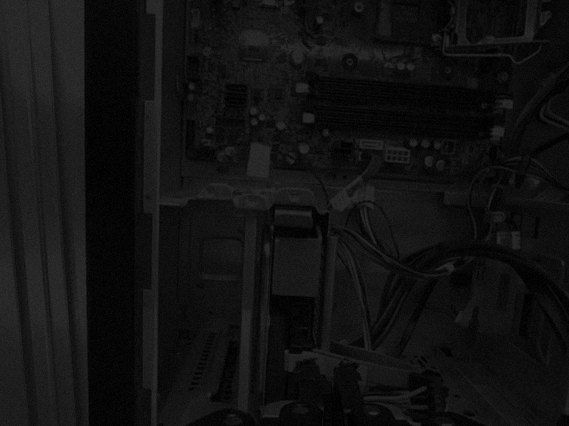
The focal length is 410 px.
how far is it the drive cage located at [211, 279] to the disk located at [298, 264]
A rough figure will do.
18 cm.
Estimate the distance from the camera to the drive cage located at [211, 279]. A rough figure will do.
35 cm.
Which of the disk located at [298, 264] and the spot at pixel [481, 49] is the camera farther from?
The spot at pixel [481, 49].
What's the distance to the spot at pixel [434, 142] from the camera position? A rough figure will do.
32 cm.
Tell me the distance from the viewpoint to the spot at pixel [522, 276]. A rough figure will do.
26 cm.
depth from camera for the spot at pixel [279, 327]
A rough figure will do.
19 cm.
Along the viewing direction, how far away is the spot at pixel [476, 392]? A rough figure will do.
28 cm.
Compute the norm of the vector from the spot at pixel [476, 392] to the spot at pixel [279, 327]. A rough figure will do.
18 cm.
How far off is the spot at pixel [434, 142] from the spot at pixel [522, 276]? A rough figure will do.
12 cm.
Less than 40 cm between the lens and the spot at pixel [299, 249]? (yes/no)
Yes.
